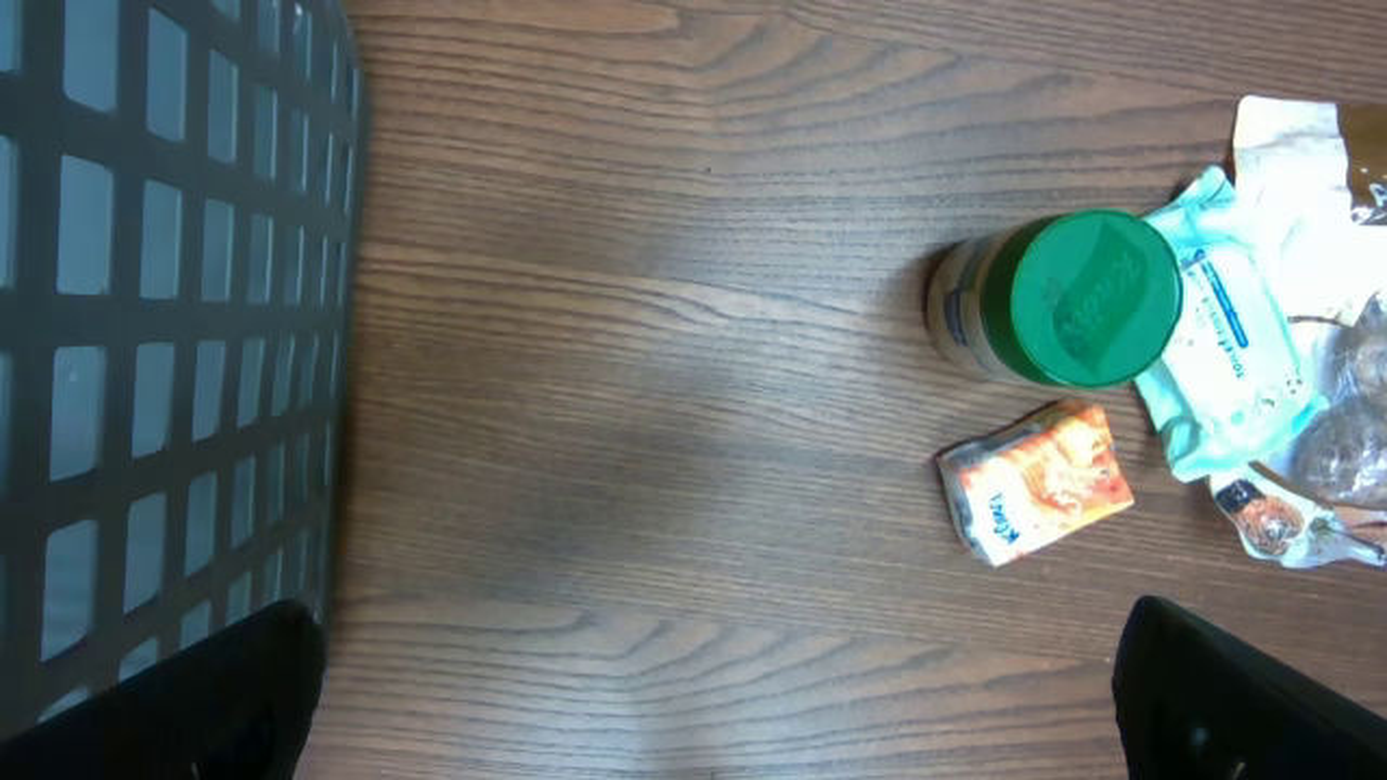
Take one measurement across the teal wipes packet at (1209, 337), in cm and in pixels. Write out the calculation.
Actual size ≈ 12.3 cm
Endpoints: (1161, 211), (1255, 458)
Size in pixels = √((1255 - 1161)² + (458 - 211)²) = 264 px
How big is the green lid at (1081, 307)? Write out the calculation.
Actual size ≈ 5.9 cm
Endpoints: (1081, 213), (1081, 386)
Size in pixels = 386 - 213 = 173 px
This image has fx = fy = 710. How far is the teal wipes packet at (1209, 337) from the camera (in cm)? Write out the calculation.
Distance from the camera = focal length · actual size / size in pixels = 710 · 12.3 / 264 = 33.1 cm
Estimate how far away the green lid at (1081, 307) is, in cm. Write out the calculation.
Distance from the camera = focal length · actual size / size in pixels = 710 · 5.9 / 173 = 24.2 cm
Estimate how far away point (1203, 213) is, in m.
0.328
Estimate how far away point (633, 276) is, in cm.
32.8
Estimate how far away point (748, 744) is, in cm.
35.0
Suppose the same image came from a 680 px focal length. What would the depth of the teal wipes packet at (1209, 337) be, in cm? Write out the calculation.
Distance from the camera = focal length · actual size / size in pixels = 680 · 12.3 / 264 = 31.7 cm
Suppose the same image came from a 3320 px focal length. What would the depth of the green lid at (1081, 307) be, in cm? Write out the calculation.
Distance from the camera = focal length · actual size / size in pixels = 3320 · 5.9 / 173 = 113.2 cm
